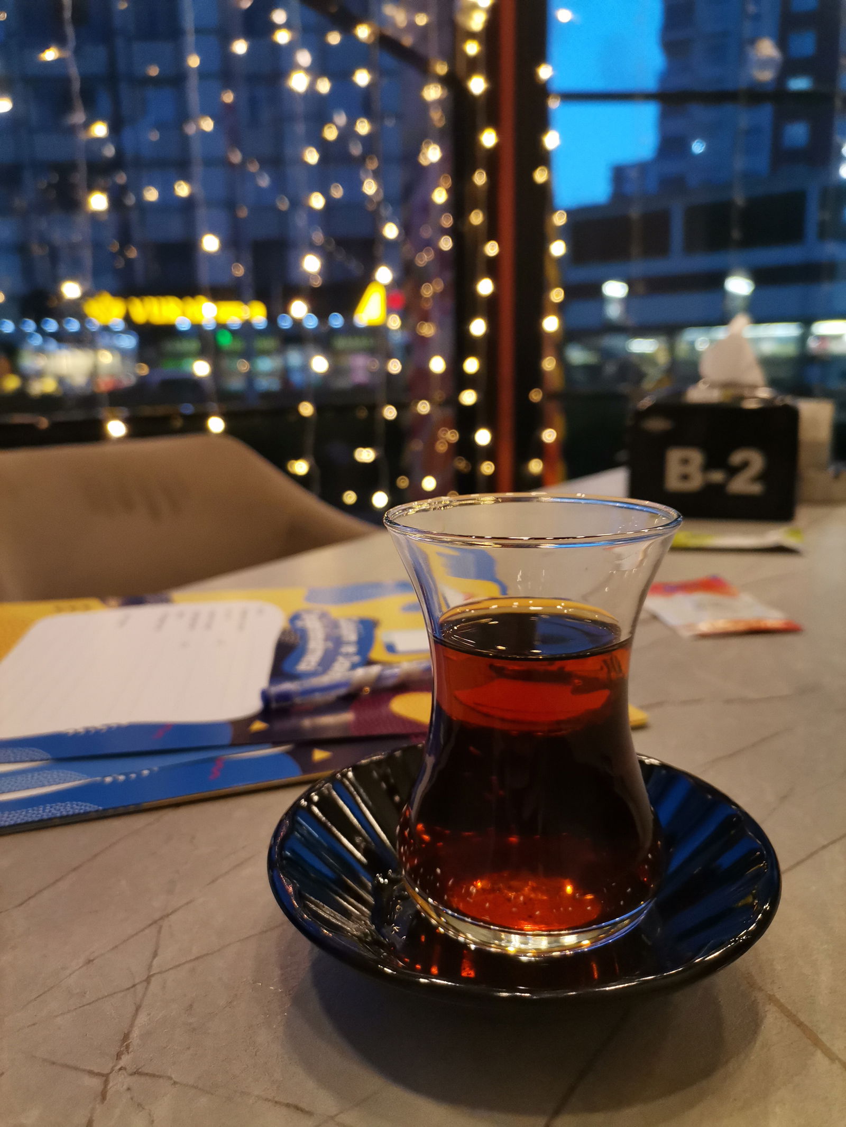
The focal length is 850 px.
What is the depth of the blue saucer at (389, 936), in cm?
19.4
